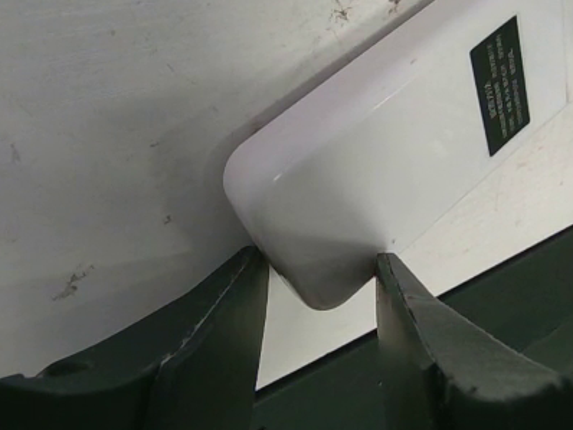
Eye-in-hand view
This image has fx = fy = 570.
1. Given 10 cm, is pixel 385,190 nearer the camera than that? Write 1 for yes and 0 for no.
0
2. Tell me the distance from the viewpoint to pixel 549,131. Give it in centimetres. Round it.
Around 20 cm.
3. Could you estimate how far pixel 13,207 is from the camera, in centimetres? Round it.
Around 11 cm.
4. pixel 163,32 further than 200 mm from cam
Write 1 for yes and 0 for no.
0
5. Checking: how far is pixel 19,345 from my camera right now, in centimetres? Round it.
Around 13 cm.
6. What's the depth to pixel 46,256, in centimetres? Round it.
Around 12 cm.
